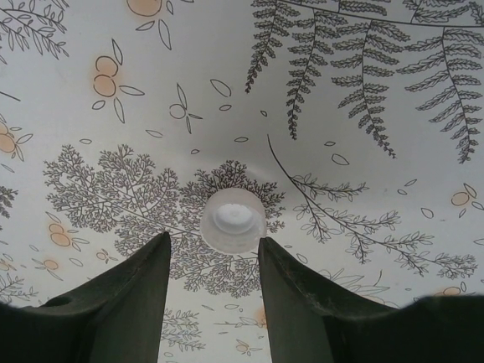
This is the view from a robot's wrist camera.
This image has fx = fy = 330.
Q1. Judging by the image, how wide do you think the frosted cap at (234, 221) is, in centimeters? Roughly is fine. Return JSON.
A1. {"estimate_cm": 3}

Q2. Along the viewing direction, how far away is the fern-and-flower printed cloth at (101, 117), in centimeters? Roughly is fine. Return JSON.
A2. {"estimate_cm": 14}

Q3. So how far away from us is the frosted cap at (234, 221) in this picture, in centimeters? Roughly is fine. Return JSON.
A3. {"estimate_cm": 16}

